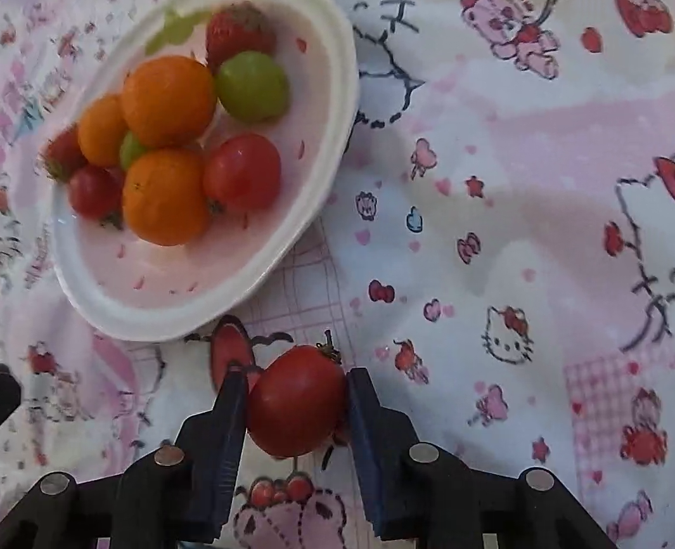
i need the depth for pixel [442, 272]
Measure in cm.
12.5
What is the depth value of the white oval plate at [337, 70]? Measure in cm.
13.2
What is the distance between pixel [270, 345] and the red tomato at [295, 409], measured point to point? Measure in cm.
4.0
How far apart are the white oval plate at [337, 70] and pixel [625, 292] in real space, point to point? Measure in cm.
12.2
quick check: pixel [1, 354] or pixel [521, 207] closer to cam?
pixel [521, 207]
